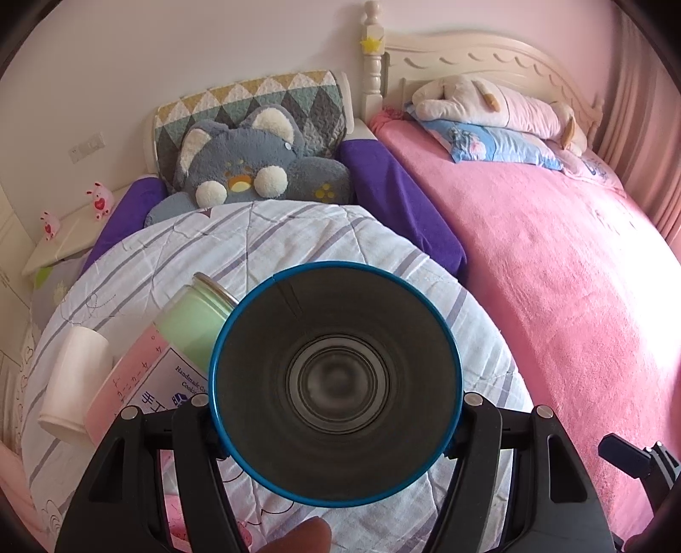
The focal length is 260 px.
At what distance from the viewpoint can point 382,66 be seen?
759mm

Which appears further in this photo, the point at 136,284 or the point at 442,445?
the point at 136,284

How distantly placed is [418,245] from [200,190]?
1.999ft

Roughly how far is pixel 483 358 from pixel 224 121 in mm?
904

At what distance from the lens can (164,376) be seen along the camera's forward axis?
11.3 cm

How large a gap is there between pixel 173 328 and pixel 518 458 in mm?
170

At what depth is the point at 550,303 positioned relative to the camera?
1.217ft

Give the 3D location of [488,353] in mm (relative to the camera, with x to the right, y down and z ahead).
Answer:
(122, 58, 177)

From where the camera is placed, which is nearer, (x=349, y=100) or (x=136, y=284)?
(x=136, y=284)

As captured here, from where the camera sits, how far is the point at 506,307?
15.72 inches

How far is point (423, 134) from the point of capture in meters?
0.80

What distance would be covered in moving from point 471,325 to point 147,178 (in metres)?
1.01

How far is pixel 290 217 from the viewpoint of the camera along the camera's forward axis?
10.96 inches

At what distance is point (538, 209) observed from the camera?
54.6 centimetres

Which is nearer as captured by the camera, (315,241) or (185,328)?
(185,328)

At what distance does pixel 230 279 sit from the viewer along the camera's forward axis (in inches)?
9.06

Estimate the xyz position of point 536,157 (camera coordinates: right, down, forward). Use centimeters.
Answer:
(79.7, -48.8, 72.4)

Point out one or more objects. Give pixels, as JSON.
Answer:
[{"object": "blue cup", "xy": [336, 383]}]
